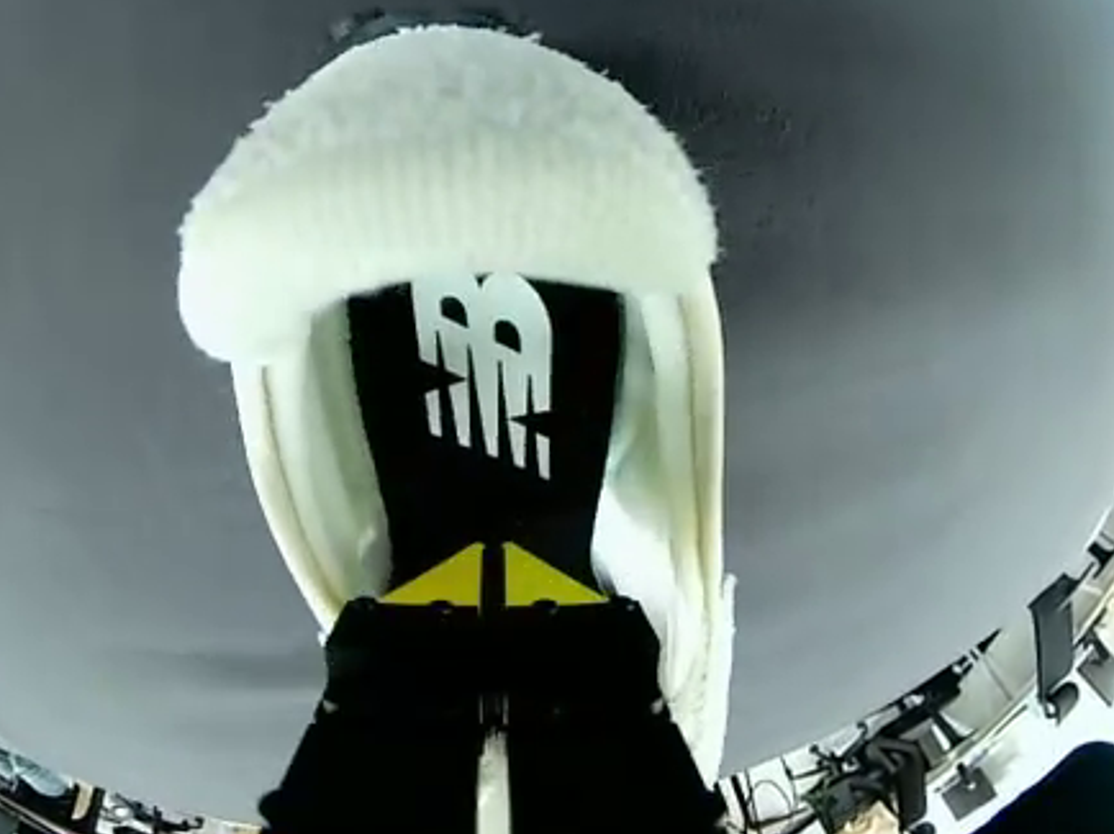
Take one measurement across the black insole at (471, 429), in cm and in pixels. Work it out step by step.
Actual size ≈ 5.8 cm
Edge pixels: (366, 431), (610, 428)
Size in the image = √((610 − 366)² + (431 − 428)²) = 244 px
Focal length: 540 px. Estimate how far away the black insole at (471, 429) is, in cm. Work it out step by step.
Depth = focal length × actual size ÷ size in the image = 540 × 5.8 ÷ 244 = 12.8 cm
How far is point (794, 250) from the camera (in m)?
0.15
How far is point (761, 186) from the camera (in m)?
0.15
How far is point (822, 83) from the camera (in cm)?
13.3
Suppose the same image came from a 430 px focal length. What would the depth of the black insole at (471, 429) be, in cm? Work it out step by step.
Depth = focal length × actual size ÷ size in the image = 430 × 5.8 ÷ 244 = 10.2 cm
